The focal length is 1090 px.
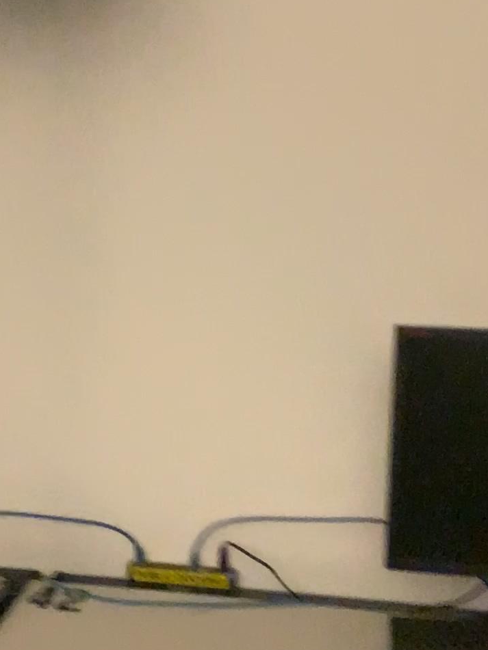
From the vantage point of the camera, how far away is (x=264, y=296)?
6.02 feet

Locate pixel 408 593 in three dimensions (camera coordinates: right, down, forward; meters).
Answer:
(0.28, 0.45, 1.85)

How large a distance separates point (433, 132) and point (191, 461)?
0.69m

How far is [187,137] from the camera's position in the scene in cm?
179

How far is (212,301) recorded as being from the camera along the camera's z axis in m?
1.85

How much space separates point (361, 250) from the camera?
1796 millimetres

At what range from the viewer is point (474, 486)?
158cm

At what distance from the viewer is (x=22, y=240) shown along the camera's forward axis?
186 cm

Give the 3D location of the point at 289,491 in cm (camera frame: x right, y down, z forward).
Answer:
(8, 29, 190)

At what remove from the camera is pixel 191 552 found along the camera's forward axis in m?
1.94

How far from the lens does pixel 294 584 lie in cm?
191

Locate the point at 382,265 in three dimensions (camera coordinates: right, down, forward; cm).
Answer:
(23, -10, 180)

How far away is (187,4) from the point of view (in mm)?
1745
